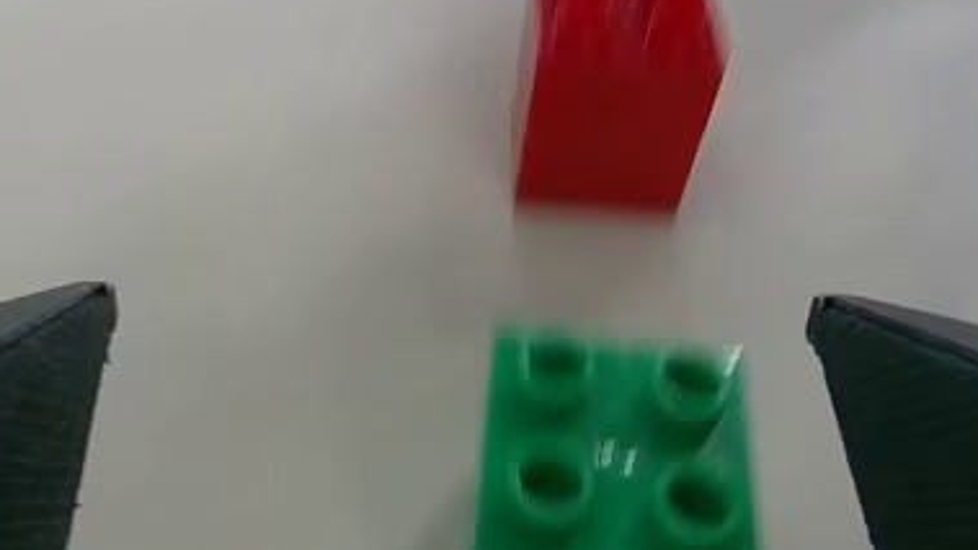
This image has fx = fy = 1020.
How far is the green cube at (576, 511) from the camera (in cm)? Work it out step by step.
Actual size ≈ 3.1 cm
Endpoints: (477, 499), (759, 535)
Apparent size = sqrt((759 - 477)^2 + (535 - 499)^2) = 284 px
Distance from the camera = focal length * actual size / apparent size = 1020 * 3.1 / 284 = 11.1 cm
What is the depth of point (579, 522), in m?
0.11
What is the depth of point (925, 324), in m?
0.09
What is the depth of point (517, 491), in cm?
11.2
